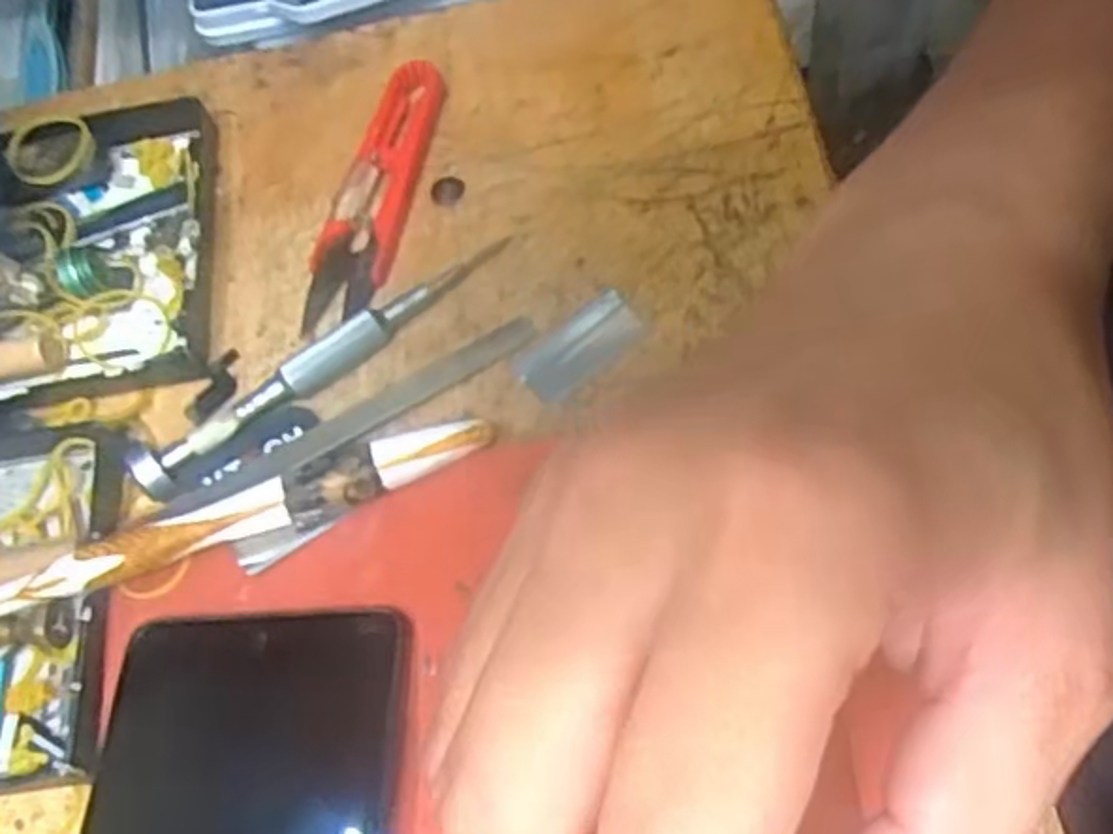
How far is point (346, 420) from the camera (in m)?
0.301
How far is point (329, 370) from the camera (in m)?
0.309
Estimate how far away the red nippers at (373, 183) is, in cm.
33.9
